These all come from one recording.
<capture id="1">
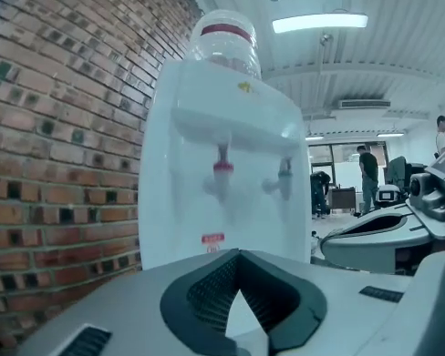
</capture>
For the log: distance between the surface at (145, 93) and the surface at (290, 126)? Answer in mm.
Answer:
636 mm.
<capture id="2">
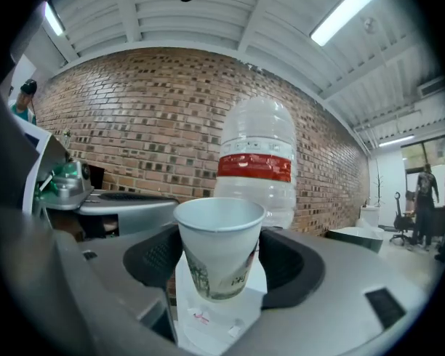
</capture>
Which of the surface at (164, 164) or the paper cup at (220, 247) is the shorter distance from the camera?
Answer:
The paper cup at (220, 247).
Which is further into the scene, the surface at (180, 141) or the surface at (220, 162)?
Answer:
The surface at (180, 141).
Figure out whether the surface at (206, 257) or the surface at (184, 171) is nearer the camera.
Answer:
The surface at (206, 257).
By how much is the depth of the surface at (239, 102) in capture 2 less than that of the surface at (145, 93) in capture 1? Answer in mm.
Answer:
254 mm.
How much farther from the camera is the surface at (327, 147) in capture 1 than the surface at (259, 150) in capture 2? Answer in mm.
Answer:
4048 mm.
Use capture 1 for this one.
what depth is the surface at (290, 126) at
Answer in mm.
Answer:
235 mm.
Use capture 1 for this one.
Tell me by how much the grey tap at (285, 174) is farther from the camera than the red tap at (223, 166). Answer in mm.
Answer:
42 mm.
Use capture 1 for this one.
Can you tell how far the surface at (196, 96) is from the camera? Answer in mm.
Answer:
169 mm.
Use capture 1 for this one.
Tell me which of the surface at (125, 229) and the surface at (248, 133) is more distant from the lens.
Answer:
The surface at (125, 229).
